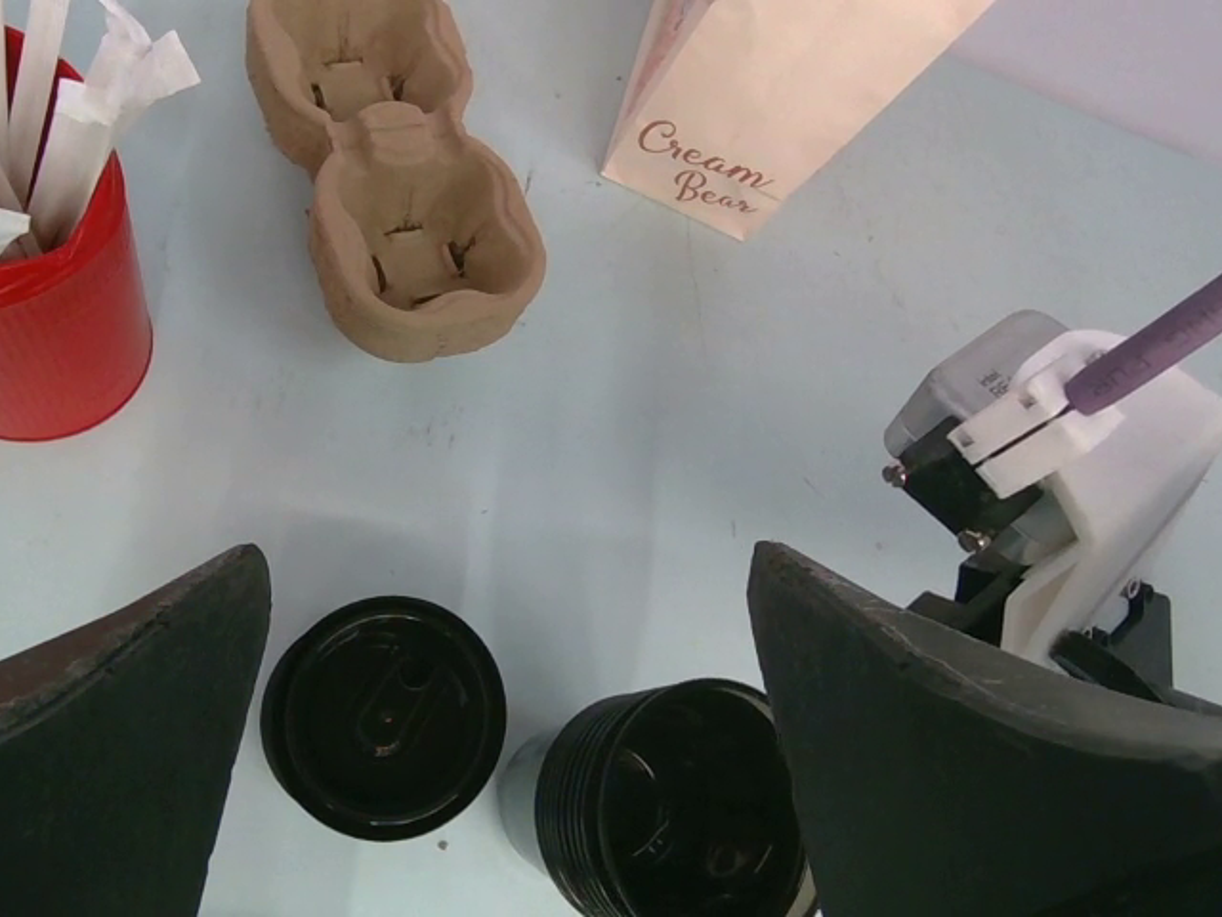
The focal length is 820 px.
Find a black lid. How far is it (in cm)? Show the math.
Position in the image: (384, 696)
Opposite edges: (301, 805), (474, 632)
Size in the image = sqrt((474 - 301)^2 + (805 - 632)^2) = 245 px
True size: about 9.0 cm
Distance from the camera = focal length * true size / size in the image = 820 * 9.0 / 245 = 30.1 cm
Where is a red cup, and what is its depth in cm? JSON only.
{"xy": [20, 339], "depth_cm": 29.4}
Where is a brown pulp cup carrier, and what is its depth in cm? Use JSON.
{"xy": [424, 234], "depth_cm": 44.2}
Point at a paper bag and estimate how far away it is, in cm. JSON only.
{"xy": [766, 75], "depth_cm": 44.5}
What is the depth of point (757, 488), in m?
0.501
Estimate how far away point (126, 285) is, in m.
0.332
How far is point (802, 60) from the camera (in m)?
0.431
